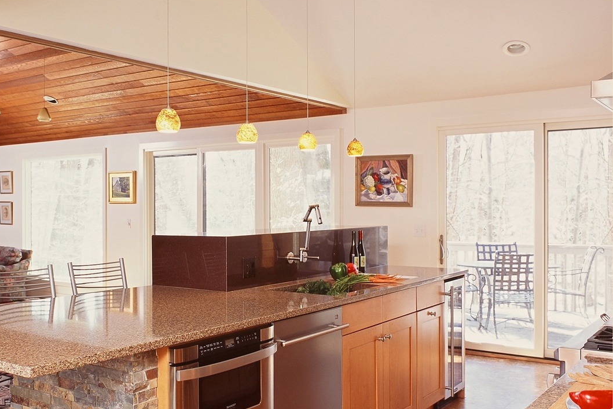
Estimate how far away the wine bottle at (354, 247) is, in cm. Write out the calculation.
Edges: (355, 231), (355, 267)
Real span: about 25.6 cm
Span in pixels = 267 - 231 = 36 px
Focal length: about 650 px
Depth = focal length * real span / span in pixels = 650 * 25.6 / 36 = 462.2 cm
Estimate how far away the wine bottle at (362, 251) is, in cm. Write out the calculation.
Edges: (360, 229), (362, 272)
Real span: about 30.8 cm
Span in pixels = sqrt((362 - 360)^2 + (272 - 229)^2) = 43 px
Depth = focal length * real span / span in pixels = 650 * 30.8 / 43 = 465.6 cm
